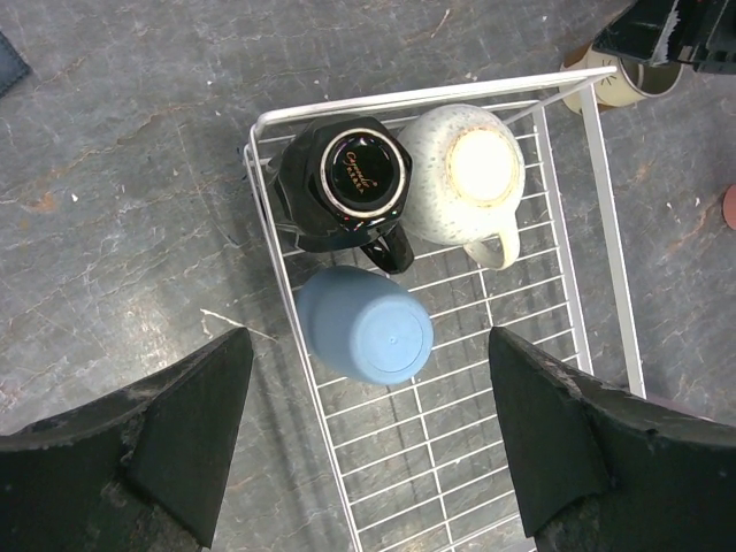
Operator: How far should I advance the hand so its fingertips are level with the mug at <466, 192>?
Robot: 140 mm
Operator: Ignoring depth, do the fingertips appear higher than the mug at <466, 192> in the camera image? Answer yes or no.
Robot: no
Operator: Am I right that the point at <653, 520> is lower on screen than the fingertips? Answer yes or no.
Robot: yes
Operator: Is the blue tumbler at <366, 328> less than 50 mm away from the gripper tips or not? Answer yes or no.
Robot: no
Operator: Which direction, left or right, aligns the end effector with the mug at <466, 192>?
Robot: right
